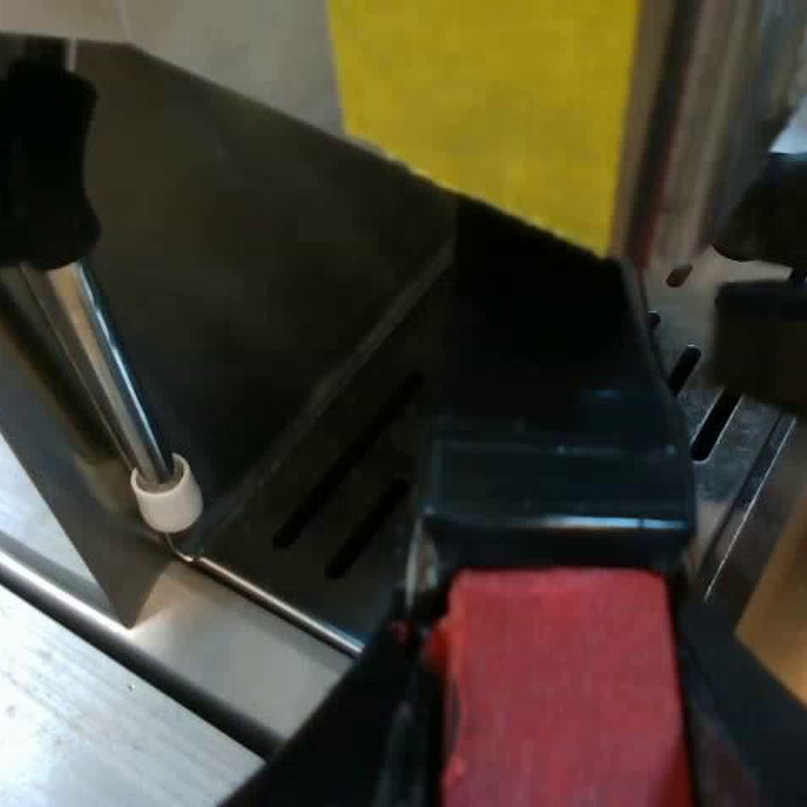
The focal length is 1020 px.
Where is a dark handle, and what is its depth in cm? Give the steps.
Location: (21, 209)
Opposite edges: (23, 63), (23, 261)
Size in the image = 261 - 63 = 198 px
Physical size ≈ 2.9 cm
Distance from the camera = focal length * physical size / size in the image = 1020 * 2.9 / 198 = 14.9 cm
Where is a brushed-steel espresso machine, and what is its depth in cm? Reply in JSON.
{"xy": [195, 387], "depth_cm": 22.9}
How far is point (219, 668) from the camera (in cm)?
24.1
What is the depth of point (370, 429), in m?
0.28
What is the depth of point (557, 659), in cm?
8.4
